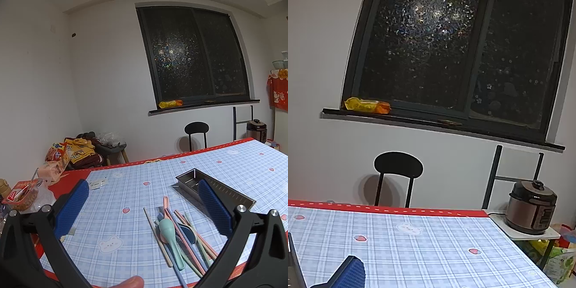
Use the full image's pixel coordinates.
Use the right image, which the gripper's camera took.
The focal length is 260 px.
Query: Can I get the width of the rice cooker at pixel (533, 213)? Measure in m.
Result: 0.27 metres.
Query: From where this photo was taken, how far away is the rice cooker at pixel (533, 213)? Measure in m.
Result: 1.43 metres.
